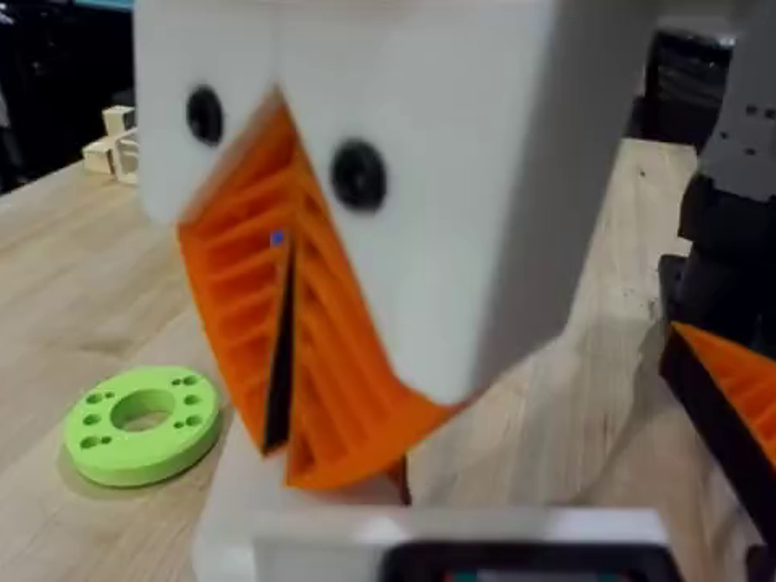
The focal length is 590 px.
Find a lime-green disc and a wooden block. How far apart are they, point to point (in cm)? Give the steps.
Lime-green disc: at (143, 422), depth ≈ 37.5 cm
Wooden block: at (120, 120), depth ≈ 72.9 cm
Gap in the image plane ≈ 34.8 cm
Depth gap = 72.9 − 37.5 = 35.4 cm
Distance = √(gap in the image plane² + depth gap²) = √(34.8² + 35.4²) = 49.6 cm
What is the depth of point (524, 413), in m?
0.397
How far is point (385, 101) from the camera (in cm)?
8.7
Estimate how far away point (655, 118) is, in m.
1.635
